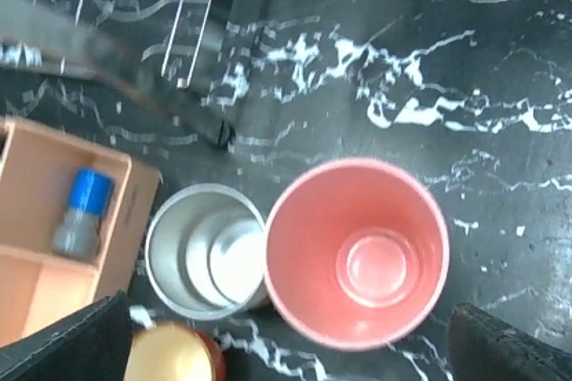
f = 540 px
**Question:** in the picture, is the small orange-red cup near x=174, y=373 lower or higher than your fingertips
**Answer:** In the picture, the small orange-red cup near x=174, y=373 appears lower than the fingertips.

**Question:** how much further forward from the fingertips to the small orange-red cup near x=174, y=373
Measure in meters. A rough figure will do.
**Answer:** 0.08 m ahead.

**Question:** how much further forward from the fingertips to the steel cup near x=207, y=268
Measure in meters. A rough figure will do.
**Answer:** 0.16 m ahead.

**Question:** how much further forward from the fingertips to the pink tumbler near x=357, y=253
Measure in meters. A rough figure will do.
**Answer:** 0.15 m ahead.

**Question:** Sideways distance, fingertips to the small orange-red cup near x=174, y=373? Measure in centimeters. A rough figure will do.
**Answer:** Roughly 7 cm left for the small orange-red cup near x=174, y=373.

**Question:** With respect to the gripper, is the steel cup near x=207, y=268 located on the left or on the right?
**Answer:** left

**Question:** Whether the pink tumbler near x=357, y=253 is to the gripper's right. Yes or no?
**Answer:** yes

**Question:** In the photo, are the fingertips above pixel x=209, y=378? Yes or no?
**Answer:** Yes.

